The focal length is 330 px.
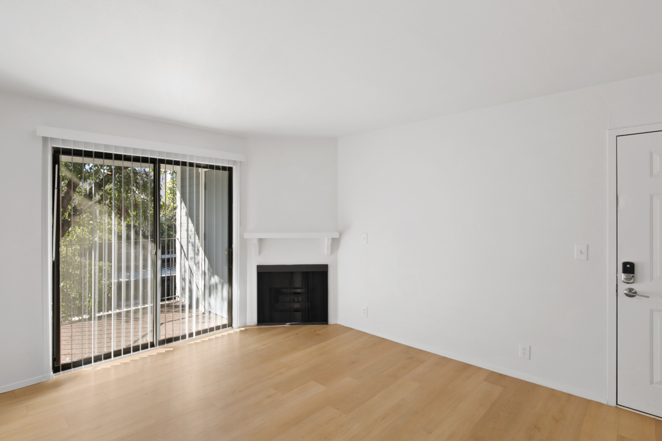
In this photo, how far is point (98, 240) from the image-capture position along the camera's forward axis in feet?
10.1

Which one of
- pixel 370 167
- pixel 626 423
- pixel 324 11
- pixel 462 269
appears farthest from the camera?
pixel 370 167

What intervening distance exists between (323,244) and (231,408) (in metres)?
2.28

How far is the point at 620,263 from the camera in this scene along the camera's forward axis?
2.55m

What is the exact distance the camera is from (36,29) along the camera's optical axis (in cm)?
171

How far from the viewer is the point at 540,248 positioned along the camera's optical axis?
2875mm

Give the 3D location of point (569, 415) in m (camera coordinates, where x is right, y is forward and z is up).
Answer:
(1.68, 2.44, -1.38)

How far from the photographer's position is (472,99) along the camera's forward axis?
2903 mm

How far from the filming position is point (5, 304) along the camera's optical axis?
8.55 feet

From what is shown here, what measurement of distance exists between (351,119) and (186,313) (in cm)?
281

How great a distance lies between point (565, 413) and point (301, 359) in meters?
2.13

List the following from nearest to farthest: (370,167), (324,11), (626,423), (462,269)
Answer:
(324,11)
(626,423)
(462,269)
(370,167)

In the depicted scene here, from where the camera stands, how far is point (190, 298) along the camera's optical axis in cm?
374

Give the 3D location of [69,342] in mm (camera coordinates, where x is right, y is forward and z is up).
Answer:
(-2369, 2967, -1099)

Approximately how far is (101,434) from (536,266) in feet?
11.3

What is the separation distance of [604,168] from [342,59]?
7.06 feet

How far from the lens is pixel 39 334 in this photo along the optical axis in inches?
109

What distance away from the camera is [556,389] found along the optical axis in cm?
280

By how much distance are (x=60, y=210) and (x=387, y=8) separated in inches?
123

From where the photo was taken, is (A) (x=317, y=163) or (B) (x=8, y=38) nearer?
(B) (x=8, y=38)

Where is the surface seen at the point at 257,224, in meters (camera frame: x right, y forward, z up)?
(-0.95, 4.23, -0.05)

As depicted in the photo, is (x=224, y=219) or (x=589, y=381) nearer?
(x=589, y=381)

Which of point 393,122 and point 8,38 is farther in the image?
point 393,122
